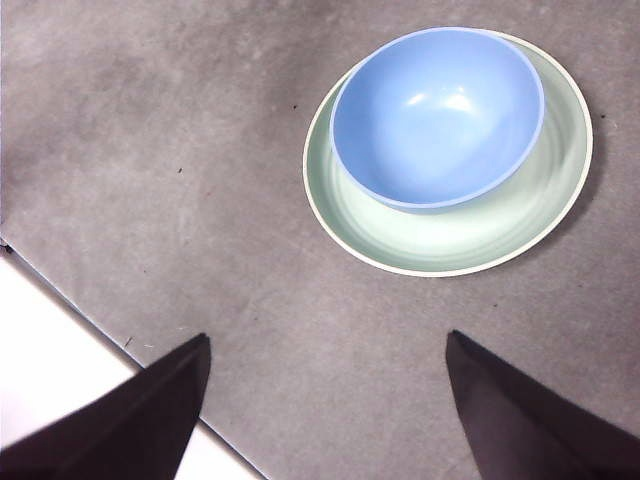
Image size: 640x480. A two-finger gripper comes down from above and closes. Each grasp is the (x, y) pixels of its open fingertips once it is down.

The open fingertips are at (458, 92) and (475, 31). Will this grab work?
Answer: Yes

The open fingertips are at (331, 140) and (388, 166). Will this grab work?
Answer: No

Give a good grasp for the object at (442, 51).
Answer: [[328, 157], [390, 145]]

